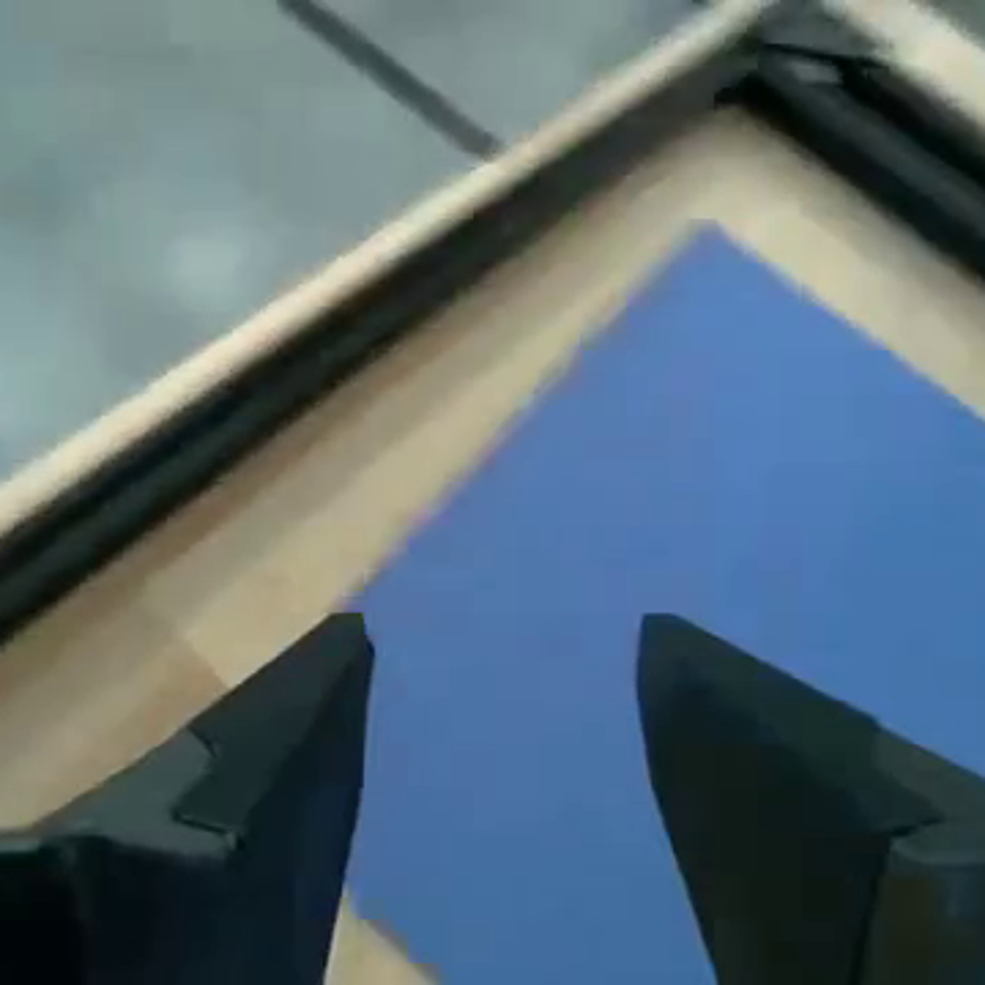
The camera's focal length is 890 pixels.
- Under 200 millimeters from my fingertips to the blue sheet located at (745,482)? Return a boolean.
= False
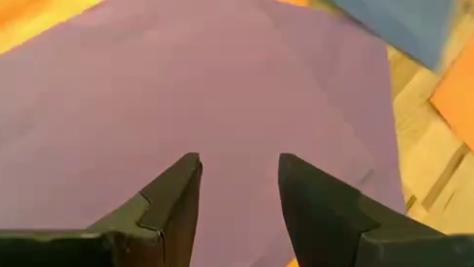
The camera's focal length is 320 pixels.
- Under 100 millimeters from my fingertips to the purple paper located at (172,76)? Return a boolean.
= False
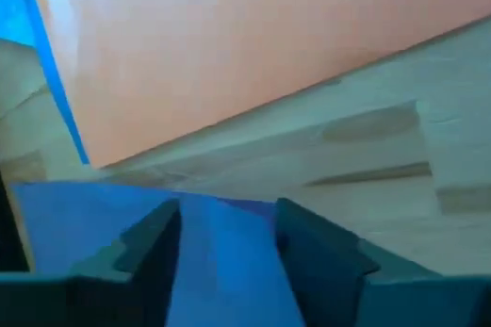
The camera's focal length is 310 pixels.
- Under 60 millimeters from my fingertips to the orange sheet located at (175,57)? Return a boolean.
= False
